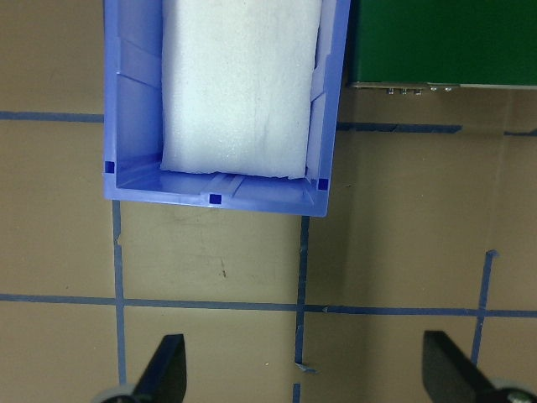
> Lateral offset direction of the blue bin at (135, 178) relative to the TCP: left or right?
Hmm, left.
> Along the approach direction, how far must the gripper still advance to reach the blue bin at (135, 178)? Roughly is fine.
23cm or so.
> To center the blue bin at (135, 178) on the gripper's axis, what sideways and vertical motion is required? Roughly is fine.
Go 15cm left and 6cm up.
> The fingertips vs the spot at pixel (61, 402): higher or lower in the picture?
The fingertips are higher in the picture.
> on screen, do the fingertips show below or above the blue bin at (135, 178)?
In the image, the fingertips are below the blue bin at (135, 178).
